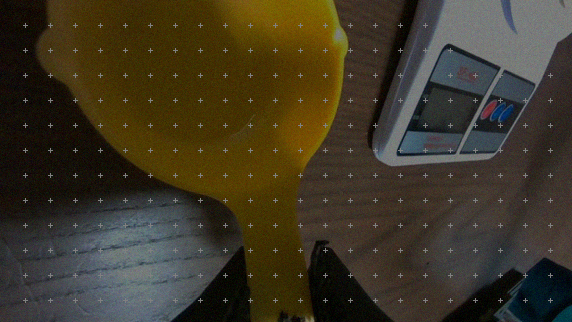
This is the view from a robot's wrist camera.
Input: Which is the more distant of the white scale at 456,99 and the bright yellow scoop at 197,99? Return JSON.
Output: {"result": "white scale"}
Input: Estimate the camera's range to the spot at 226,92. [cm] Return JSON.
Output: {"result_cm": 9.2}
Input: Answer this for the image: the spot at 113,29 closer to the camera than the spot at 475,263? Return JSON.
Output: {"result": true}
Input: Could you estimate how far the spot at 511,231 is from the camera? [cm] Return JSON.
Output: {"result_cm": 43.2}
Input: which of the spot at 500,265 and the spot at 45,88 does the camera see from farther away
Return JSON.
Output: {"result": "spot at 500,265"}
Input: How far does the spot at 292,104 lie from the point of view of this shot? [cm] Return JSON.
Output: {"result_cm": 9.2}
